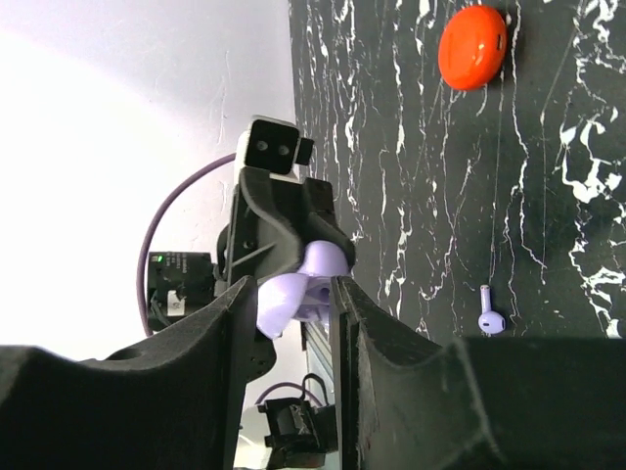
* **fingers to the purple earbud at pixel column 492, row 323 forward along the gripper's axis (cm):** 3.7
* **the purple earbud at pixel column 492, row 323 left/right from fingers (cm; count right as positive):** 13.0
